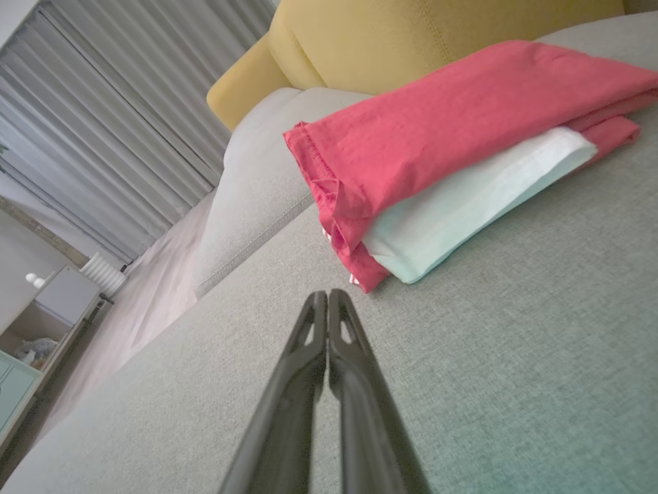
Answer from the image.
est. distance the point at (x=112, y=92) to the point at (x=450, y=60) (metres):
3.58
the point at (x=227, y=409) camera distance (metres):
0.22
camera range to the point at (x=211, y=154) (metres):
3.53
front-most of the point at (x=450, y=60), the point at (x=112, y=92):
point at (x=450, y=60)
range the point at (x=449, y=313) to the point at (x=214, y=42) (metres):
3.70
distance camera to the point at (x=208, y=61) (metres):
3.21
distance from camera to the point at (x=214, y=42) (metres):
3.16
